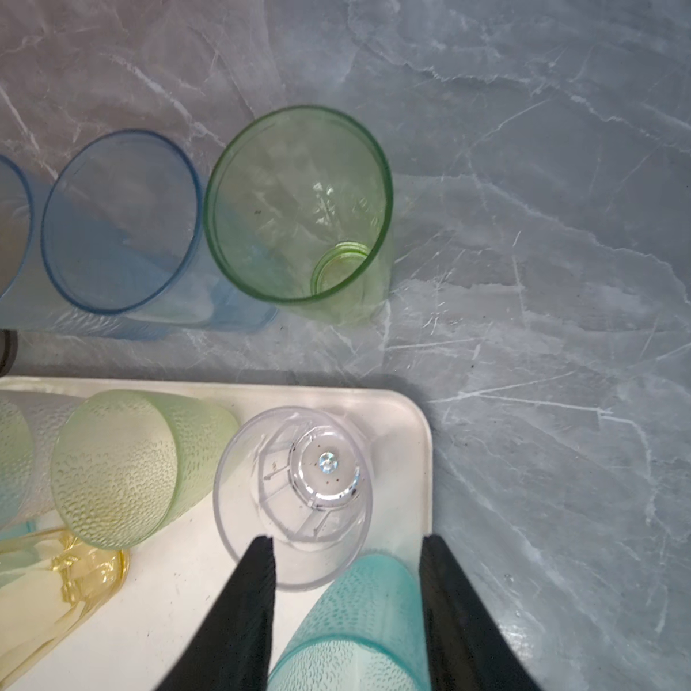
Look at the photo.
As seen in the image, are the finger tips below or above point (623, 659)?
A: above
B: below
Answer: A
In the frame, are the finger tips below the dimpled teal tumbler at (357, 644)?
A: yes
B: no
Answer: B
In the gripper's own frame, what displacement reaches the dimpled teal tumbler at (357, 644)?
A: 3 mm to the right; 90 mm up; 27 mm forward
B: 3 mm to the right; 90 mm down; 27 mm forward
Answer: B
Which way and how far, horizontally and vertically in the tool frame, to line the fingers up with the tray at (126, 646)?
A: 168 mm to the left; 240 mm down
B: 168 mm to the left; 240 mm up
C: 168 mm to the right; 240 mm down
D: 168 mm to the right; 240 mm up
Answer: A
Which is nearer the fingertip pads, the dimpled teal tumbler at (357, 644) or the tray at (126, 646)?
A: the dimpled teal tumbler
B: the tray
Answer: A
